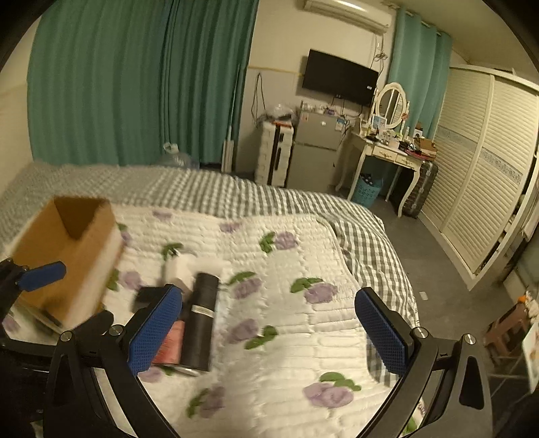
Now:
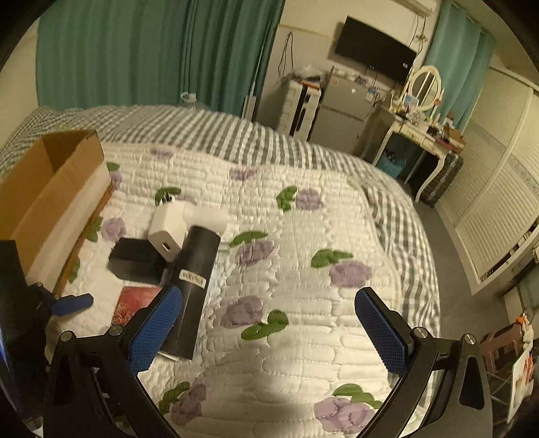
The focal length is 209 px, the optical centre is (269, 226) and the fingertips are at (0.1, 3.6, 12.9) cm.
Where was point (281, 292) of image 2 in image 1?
[270, 313]
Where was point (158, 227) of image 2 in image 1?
[171, 276]
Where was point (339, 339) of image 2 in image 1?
[317, 340]
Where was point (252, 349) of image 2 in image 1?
[253, 355]
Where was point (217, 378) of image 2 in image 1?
[230, 380]
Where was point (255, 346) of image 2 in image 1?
[255, 352]
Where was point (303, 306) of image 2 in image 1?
[287, 320]
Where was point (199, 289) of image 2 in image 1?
[208, 318]
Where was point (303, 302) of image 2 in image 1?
[287, 318]
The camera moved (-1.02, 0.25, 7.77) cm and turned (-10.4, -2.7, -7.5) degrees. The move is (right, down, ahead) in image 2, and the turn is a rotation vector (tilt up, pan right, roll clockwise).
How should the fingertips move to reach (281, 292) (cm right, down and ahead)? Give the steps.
Same point in image 1: (270, 313)
Lens distortion: too large to triangulate
Estimated depth: about 19.9 cm
Right of the camera: about 1.2 cm
Down from the camera: about 6.6 cm
From the fingertips = (right, down, depth) - fingertips = (1.2, 6.6, 19.9) - (0.1, 3.6, 12.9) = (1.1, 3.0, 7.0) cm
Between the fingers? no
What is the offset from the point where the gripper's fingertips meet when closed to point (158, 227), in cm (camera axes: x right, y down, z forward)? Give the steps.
Same point in image 1: (171, 276)
Lens distortion: too large to triangulate
Estimated depth: about 20.0 cm
Right of the camera: about -11.9 cm
Down from the camera: about 0.2 cm
From the fingertips = (right, down, depth) - fingertips = (-11.9, 0.2, 20.0) - (0.1, 3.6, 12.9) = (-12.0, -3.4, 7.1) cm
Between the fingers? no
